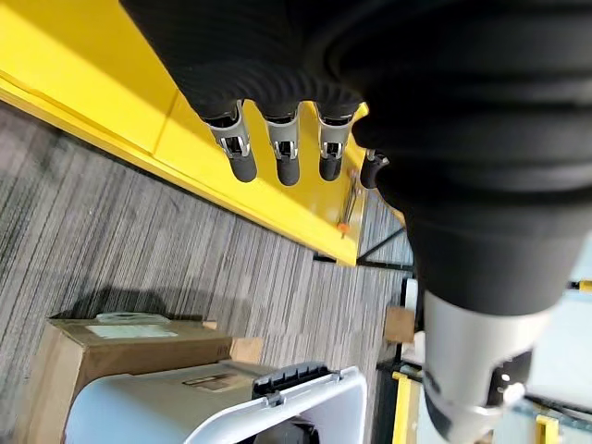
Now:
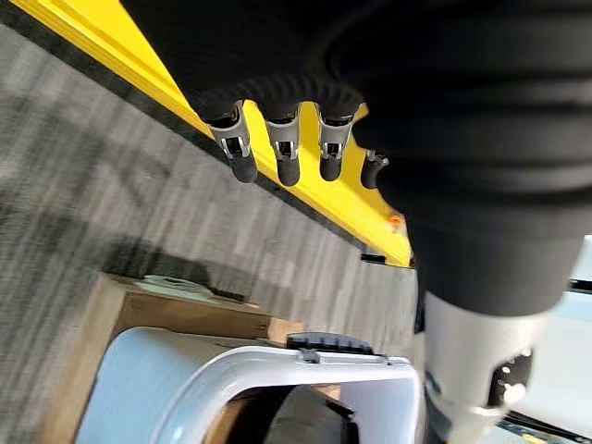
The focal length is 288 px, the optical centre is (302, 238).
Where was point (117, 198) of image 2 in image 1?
[58, 239]
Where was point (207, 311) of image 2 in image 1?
[168, 347]
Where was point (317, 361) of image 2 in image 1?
[281, 401]
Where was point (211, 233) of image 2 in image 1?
[163, 259]
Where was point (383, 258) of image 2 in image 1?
[333, 260]
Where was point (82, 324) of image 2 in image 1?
[35, 375]
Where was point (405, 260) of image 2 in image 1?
[353, 261]
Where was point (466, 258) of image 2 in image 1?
on the gripper
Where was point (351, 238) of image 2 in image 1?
[302, 242]
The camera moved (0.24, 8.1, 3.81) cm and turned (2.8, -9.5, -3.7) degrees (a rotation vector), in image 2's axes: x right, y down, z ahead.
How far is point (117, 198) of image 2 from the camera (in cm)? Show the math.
In image 1: (58, 239)
Lens distortion: small
With the camera's turn undone = (58, 239) rotated by (-2.8, 9.5, 3.7) degrees = (130, 240)
Shift in y = 240 - 198 = 42 px
Pixels from centre = 240 - 238 = 2 px
Depth = (focal length * move down - pixels from centre * move ahead) / shift = (288 * 8.1 - 2 * 3.81) / 42 = (2332.8 - 7.62) / 42 = 2325.18 / 42 = 55.4 cm
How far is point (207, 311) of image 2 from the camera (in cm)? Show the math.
In image 1: (168, 347)
Lens distortion: small
With the camera's turn undone = (168, 347) rotated by (-2.8, 9.5, 3.7) degrees = (214, 349)
Shift in y = 349 - 311 = 38 px
Pixels from centre = 349 - 238 = 111 px
Depth = (focal length * move down - pixels from centre * move ahead) / shift = (288 * 8.1 - 111 * 3.81) / 38 = (2332.8 - 422.91) / 38 = 1909.89 / 38 = 50.3 cm
